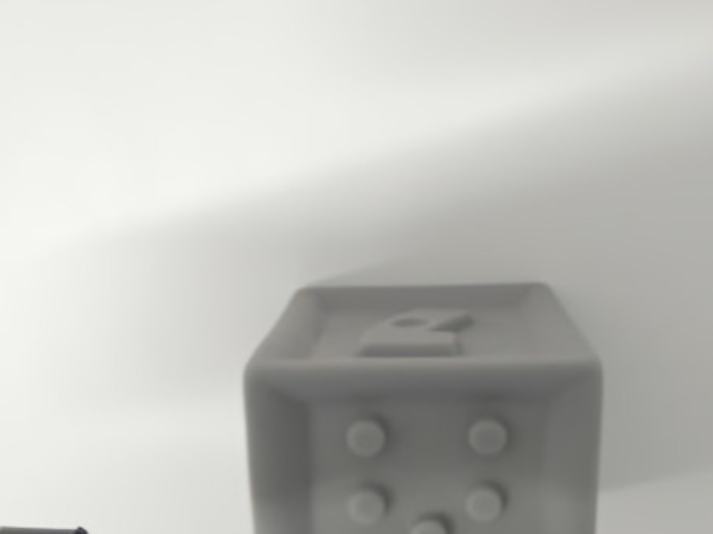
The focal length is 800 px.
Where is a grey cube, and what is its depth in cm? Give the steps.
Location: (425, 415)
Endpoints: (251, 471), (596, 471)
Span in pixels = 596 - 251 = 345 px
Real span: about 5.4 cm
Depth = focal length * real span / span in pixels = 800 * 5.4 / 345 = 12.5 cm
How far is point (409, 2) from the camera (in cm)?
15.3
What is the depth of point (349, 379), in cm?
12.1
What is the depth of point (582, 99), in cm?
15.8
